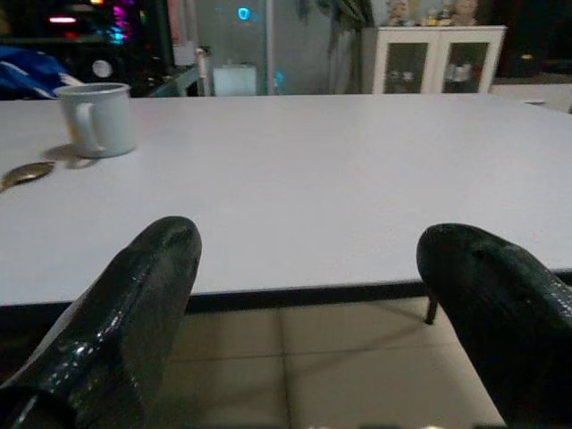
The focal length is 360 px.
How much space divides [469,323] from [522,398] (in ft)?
0.06

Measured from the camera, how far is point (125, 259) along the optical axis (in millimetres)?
73

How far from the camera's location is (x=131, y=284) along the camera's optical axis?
0.07m

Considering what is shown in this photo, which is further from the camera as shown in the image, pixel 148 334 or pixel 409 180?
pixel 409 180

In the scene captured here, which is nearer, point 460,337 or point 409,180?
point 460,337

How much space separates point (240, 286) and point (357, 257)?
0.288ft

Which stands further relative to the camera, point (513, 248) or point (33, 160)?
point (33, 160)

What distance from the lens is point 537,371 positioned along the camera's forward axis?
0.207 feet

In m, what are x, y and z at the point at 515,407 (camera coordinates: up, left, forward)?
(-0.037, -0.044, 0.070)

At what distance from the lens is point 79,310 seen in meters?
0.06

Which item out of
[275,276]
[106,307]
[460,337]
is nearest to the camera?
[106,307]

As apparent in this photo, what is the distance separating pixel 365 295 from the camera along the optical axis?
24.1 centimetres

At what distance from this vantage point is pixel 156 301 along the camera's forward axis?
72 mm

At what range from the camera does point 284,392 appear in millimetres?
903

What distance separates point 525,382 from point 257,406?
91.9 cm

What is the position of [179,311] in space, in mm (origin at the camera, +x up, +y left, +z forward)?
(-24, 26, 87)

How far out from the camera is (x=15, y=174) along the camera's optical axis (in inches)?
14.57

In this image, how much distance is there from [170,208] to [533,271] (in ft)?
0.99

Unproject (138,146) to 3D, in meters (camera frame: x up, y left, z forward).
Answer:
(0.089, 0.197, 0.485)

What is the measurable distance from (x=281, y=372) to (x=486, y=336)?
3.181 ft

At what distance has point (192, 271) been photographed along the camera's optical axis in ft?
0.32

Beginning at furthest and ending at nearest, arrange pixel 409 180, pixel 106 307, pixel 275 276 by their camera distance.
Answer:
pixel 409 180 > pixel 275 276 > pixel 106 307
